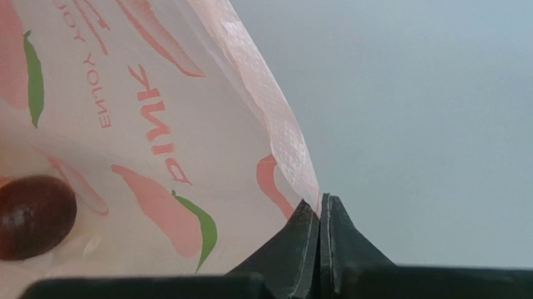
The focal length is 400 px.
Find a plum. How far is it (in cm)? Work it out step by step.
Position in the image: (25, 216)
Opposite edges: (4, 184), (20, 259)
Size in pixels = sqrt((20 - 4)**2 + (259 - 184)**2) = 77 px
True size ~ 5.2 cm
Distance = focal length * true size / size in pixels = 400 * 5.2 / 77 = 27.0 cm
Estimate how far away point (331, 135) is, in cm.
40.0
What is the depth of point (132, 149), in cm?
26.6
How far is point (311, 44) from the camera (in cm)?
37.0
